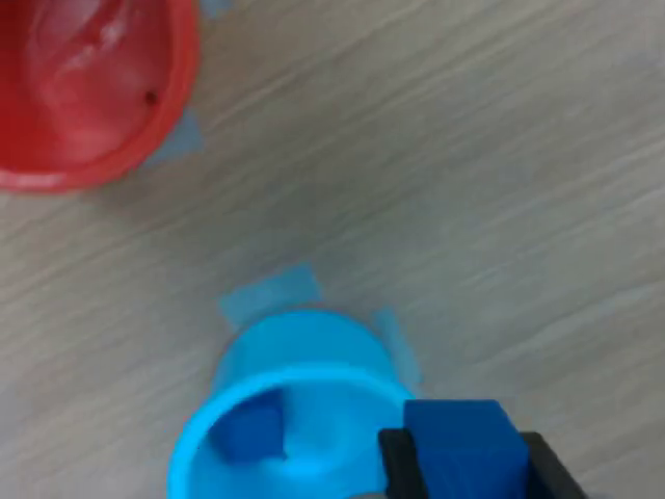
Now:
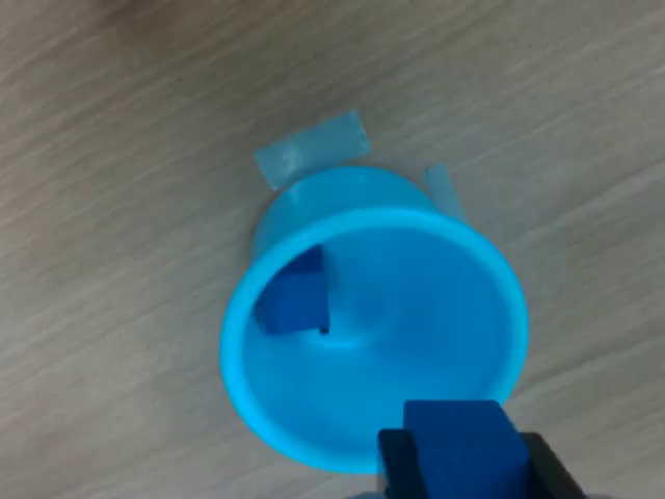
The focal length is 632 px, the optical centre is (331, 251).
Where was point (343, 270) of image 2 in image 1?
[300, 401]
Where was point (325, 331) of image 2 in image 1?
[284, 457]
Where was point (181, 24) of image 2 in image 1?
[155, 194]
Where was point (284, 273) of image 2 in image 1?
[240, 411]
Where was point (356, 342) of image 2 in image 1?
[314, 468]
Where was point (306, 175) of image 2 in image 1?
[265, 316]
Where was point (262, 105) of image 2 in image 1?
[225, 258]
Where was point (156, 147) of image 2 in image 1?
[131, 294]
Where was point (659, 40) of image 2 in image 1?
[575, 203]
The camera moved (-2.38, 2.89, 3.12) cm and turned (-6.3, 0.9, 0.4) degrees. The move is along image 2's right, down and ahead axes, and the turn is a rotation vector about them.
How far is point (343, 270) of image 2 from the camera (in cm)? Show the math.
In image 1: (300, 401)
Lens distortion: small
With the camera's turn undone = (300, 401) rotated by (6.3, -0.9, -0.4) degrees = (292, 330)
Parallax in y = 330 − 270 = 60 px
Pixels from centre = 330 − 251 = 79 px
Depth = (focal length × move down − pixels from centre × move ahead) ÷ parallax = (632 × 2.89 − 79 × 3.12) ÷ 60 = (1826.48 − 246.48) ÷ 60 = 1580 ÷ 60 = 26.3 cm
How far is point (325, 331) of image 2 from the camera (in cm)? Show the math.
In image 1: (284, 457)
Lens distortion: small
With the camera's turn undone = (284, 457) rotated by (6.3, -0.9, -0.4) degrees = (277, 383)
Parallax in y = 383 − 331 = 52 px
Pixels from centre = 383 − 251 = 132 px
Depth = (focal length × move down − pixels from centre × move ahead) ÷ parallax = (632 × 2.89 − 132 × 3.12) ÷ 52 = (1826.48 − 411.84) ÷ 52 = 1414.64 ÷ 52 = 27.2 cm
